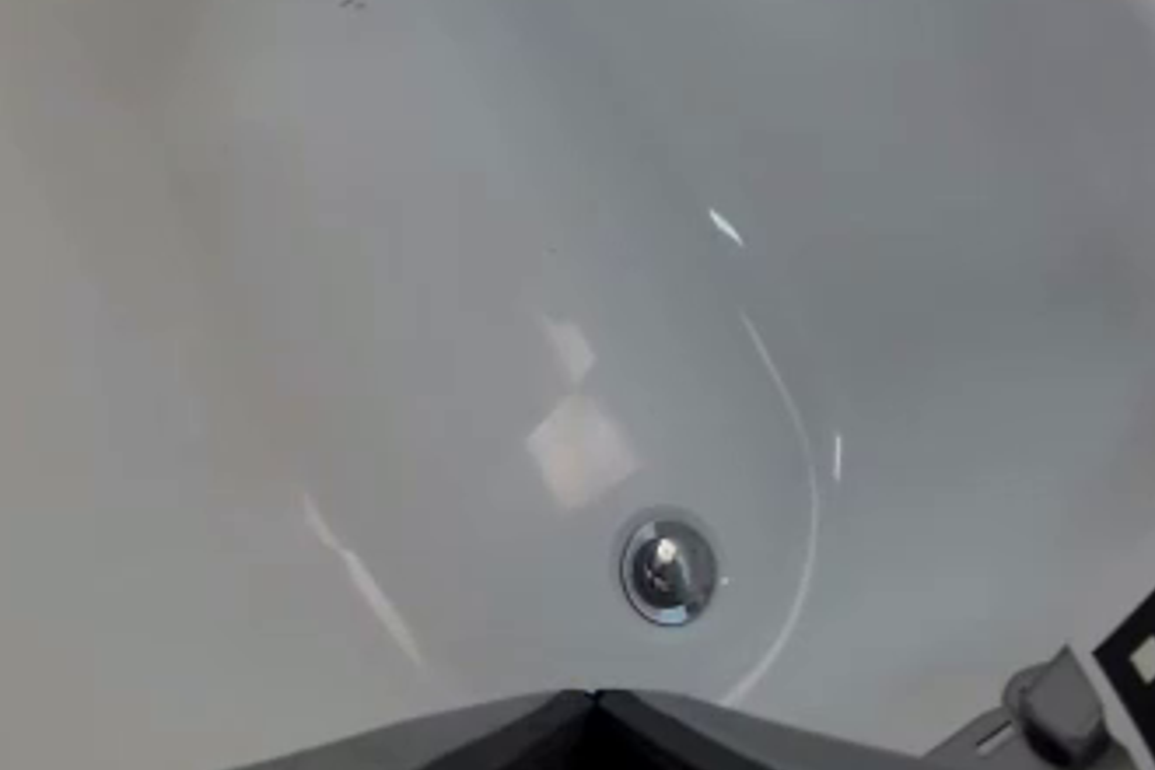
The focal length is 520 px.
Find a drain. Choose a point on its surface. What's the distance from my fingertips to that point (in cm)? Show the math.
Where the fingertips would meet: pixel (632, 678), depth ≈ 11.0 cm
Drain: pixel (673, 572), depth ≈ 34.6 cm
Forward = object depth − fingertip depth = 34.6 − 11.0 = 23.6 cm
Right of the fingertips ≈ 4.4 cm
Down from the fingertips ≈ 3.8 cm
Total distance = √(forward² + right² + down²) = √(23.6² + 4.4² + 3.8²) = 24.3 cm
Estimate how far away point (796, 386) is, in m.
0.39
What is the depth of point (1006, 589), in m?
0.30
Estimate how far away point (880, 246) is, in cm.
34.8
